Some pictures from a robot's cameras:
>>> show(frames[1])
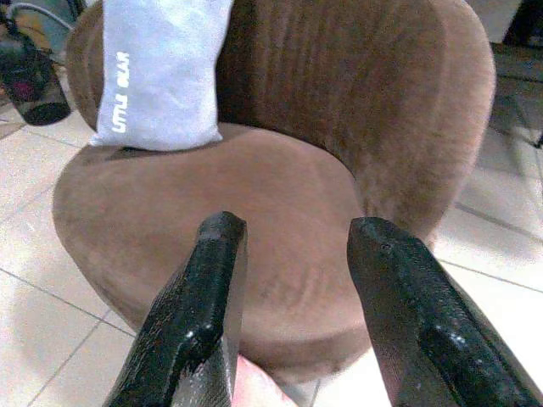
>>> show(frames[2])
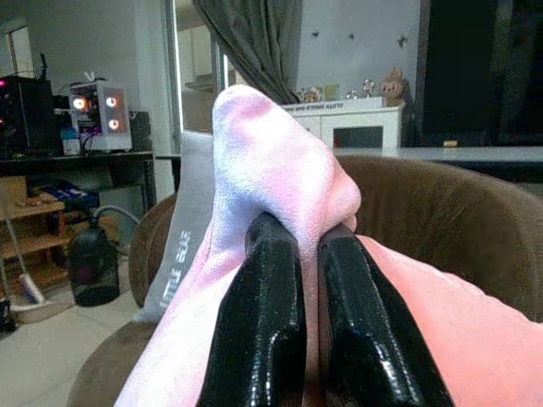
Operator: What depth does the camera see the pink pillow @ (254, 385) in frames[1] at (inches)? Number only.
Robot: 20.5
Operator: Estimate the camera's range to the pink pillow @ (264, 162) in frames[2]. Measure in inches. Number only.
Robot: 3.8
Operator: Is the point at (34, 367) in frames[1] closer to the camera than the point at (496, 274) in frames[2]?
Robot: No
